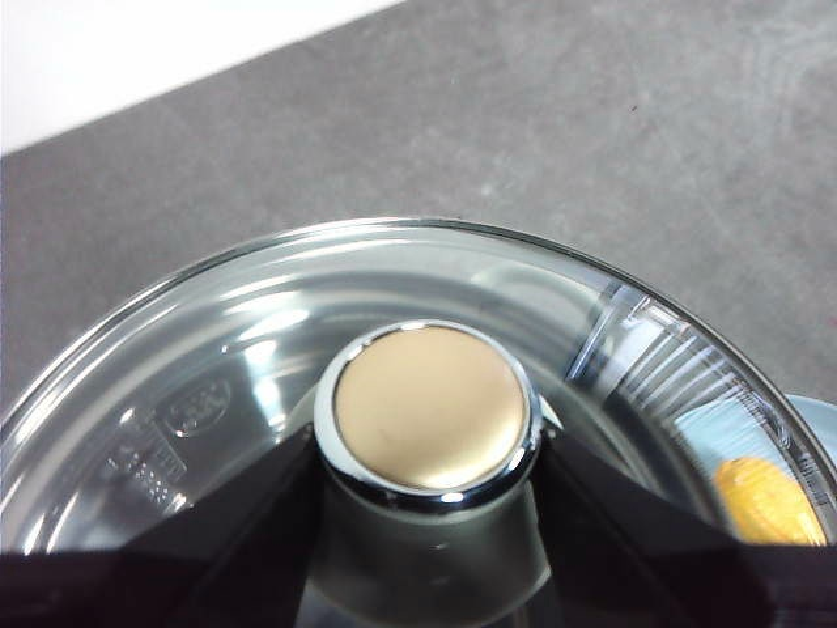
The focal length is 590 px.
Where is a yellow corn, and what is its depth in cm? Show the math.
Pixel: (765, 497)
Edge pixels: (731, 520), (802, 490)
Size in the image = √((802 - 731)² + (520 - 490)²) = 77 px
Real size ≈ 2.1 cm
Distance = focal length × real size / size in the image = 590 × 2.1 / 77 = 16.1 cm
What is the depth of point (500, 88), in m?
0.57
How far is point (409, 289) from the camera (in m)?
0.21
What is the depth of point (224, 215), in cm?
45.5
